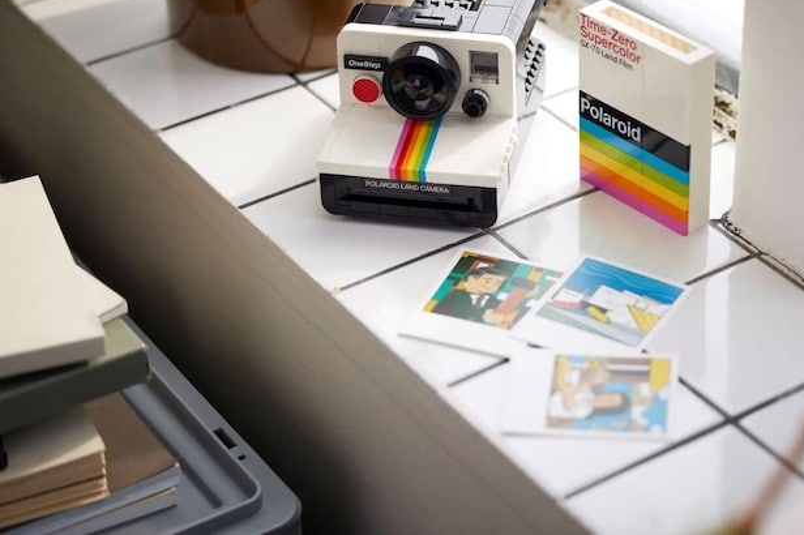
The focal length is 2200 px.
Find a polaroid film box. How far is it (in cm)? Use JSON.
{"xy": [646, 115], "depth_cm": 102.1}
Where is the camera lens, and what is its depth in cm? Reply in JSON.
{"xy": [420, 81], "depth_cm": 103.9}
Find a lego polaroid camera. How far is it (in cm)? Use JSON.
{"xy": [437, 101], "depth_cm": 104.2}
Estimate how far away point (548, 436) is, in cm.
92.8
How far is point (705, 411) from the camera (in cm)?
93.8
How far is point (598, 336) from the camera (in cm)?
98.3
